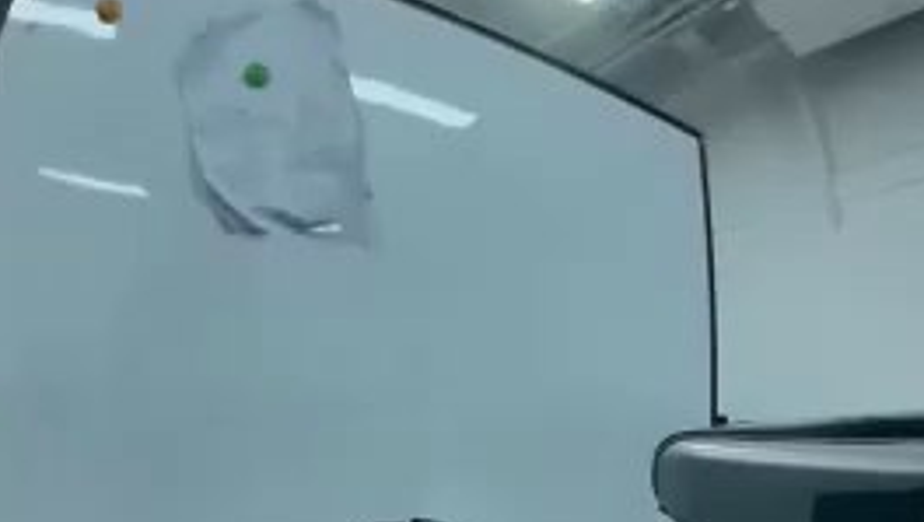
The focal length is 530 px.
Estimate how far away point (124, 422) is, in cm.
52.1
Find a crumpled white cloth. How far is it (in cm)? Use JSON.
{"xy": [267, 145], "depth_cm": 63.6}
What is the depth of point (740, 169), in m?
2.780
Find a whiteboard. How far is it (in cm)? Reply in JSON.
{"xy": [302, 422], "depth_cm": 60.1}
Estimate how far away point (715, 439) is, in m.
0.136
